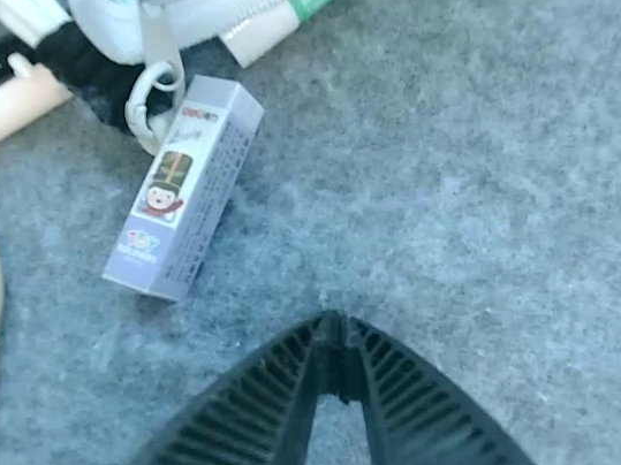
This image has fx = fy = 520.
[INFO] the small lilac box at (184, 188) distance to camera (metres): 0.133
